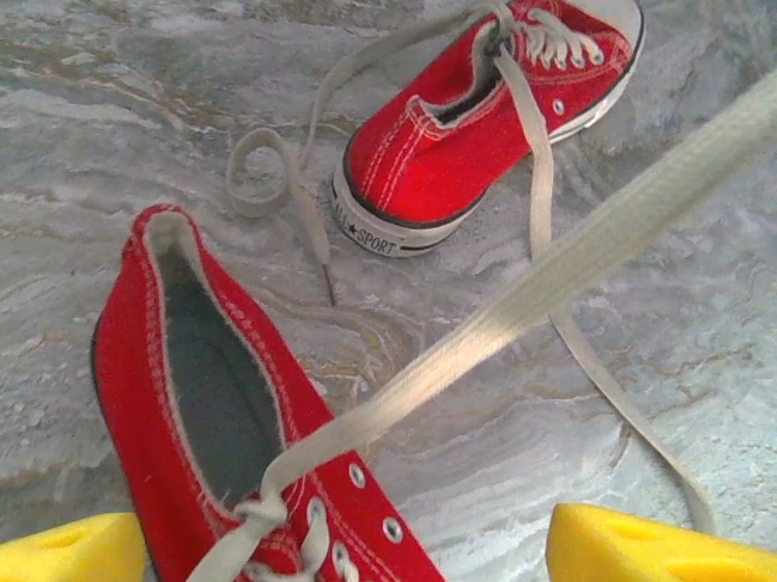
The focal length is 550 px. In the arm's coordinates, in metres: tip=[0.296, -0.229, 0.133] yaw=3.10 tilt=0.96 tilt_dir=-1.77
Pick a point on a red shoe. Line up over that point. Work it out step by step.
Red shoe: at (316, 577)
Where the gripper would land: (296, 568)
Gap right in the picture ≈ 0.006 m
Gap up in the picture ≈ -0.001 m
Picture right, in the arm's axes = (cos(yaw), sin(yaw)) = (cos(3.10), sin(3.10)) = (-0.999, 0.042)
Picture up, in the arm's axes = (-sin(yaw), cos(yaw)) = (-0.042, -0.999)
Move = gap right · picture right + gap up · picture up = 0.006 · (-0.999, 0.042) + (-0.001) · (-0.042, -0.999) = (-0.006, 0.001) m
Target = tip + move = (0.296, -0.229) + (-0.006, 0.001) = (0.290, -0.228) m
Distance to move = √((-0.006)² + 0.001²) = 0.006 m
Lined up before moving (within 0.02 m)? 0.006 < 0.02, so yes
